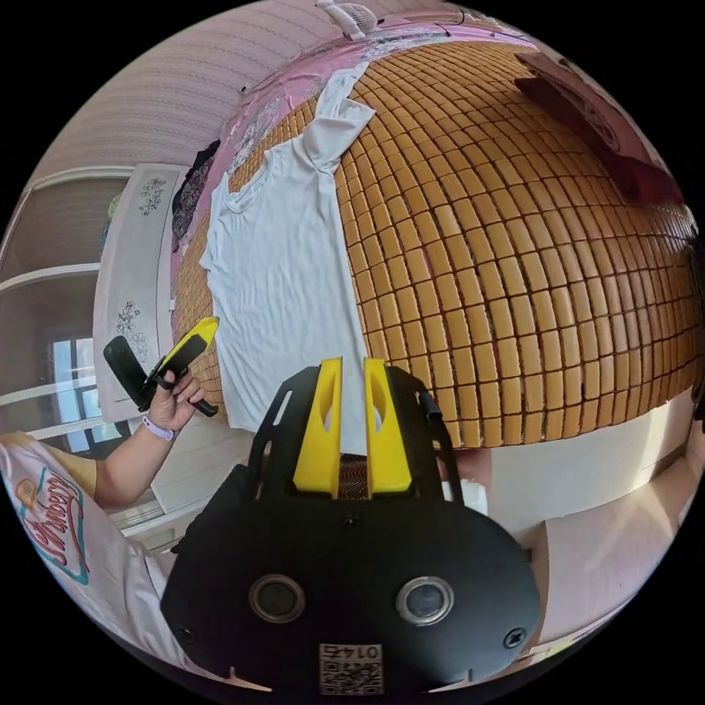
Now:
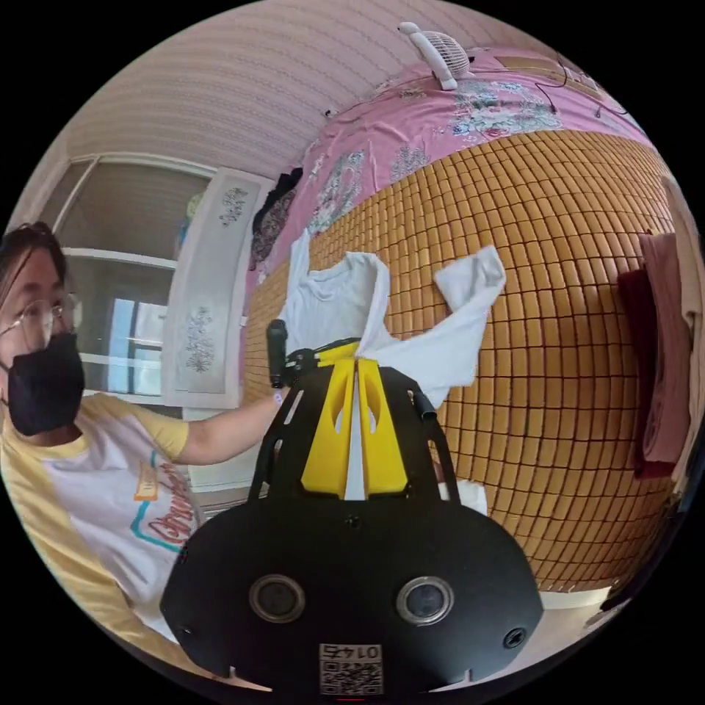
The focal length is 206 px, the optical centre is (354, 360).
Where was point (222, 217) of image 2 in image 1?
[141, 207]
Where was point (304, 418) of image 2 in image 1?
on the gripper
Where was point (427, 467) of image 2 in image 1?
on the gripper
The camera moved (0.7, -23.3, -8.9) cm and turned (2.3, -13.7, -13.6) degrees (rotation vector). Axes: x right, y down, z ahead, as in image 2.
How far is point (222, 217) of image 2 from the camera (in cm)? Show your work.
Same point in image 1: (141, 207)
Lens distortion: too large to triangulate
Depth by eye ~ 105.8 cm
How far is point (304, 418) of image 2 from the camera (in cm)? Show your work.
Same point in image 1: it moves with the camera, so can't triangulate
Depth by eye ~ 8.0 cm
